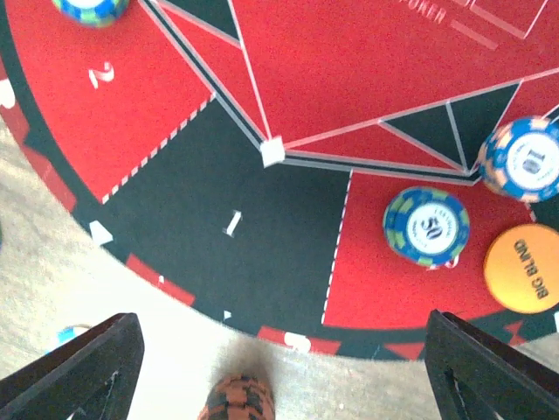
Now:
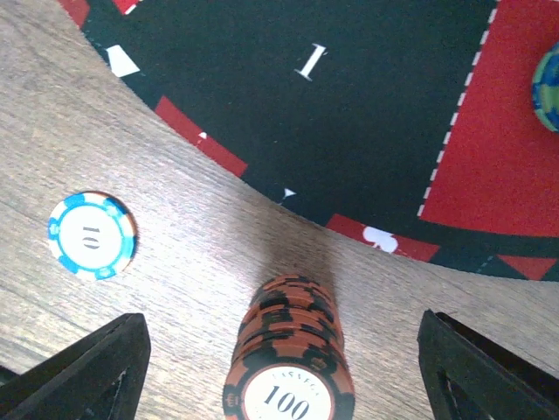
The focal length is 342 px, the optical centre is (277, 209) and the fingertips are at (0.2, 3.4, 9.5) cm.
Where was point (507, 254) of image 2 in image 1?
[390, 343]
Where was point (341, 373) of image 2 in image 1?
out of view
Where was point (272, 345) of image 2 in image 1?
out of view
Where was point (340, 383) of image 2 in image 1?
out of view
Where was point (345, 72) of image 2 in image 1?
[257, 228]
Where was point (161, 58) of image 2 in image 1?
[127, 227]
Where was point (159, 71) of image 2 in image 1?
[127, 236]
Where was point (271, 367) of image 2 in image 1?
out of view
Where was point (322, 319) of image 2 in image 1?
[252, 414]
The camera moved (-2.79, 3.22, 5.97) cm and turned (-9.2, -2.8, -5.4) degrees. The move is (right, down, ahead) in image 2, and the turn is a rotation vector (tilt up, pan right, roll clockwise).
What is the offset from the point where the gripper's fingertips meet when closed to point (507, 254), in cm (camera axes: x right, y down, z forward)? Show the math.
Same point in image 1: (390, 343)
Lens distortion: small
With the camera's turn undone = (390, 343) rotated by (9.2, 2.8, 5.4) degrees = (392, 295)
Disparity in x = 392 - 507 = -115 px
Pixels from centre = 392 - 277 = 115 px
Depth = (focal length × move right - pixels from centre × move ahead) / disparity = (342 × (-2.79) - 115 × 5.97) / (-115) = (-954.18 - 686.55) / (-115) = -1640.73 / (-115) = 14.3 cm
Right of the camera ≈ 9.8 cm
Down from the camera ≈ 1.9 cm
From the fingertips = (right, down, depth) - fingertips = (9.8, 1.9, 14.3) - (0.2, 3.4, 9.5) = (9.6, -1.5, 4.8) cm
Is that point where the fingertips would close? no
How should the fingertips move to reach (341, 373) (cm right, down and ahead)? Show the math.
Same point in image 1: out of view, so can't triangulate
Depth by eye ≈ 10.0 cm
Right of the camera = (x - centre x) × depth / focal length = (341 - 277) × 10.0 / 342 = 1.9 cm
Down from the camera = (y - centre y) × depth / focal length = (373 - 209) × 10.0 / 342 = 4.8 cm
From the fingertips = (right, down, depth) - fingertips = (1.9, 4.8, 10.0) - (0.2, 3.4, 9.5) = (1.7, 1.4, 0.5) cm
Is that point where the fingertips would close? maybe
